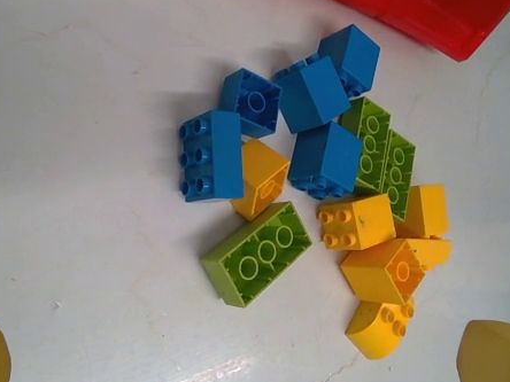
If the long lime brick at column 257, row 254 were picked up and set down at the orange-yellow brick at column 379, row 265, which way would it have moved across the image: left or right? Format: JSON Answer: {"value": "right"}
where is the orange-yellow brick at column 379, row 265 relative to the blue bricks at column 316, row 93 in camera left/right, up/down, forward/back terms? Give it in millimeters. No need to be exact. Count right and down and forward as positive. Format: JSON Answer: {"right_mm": 43, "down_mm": 111, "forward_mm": 6}
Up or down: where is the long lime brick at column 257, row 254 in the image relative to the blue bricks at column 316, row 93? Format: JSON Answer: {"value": "down"}
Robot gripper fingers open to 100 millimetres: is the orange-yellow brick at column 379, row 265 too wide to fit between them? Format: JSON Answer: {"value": false}
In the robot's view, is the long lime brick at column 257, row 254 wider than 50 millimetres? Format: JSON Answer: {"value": false}
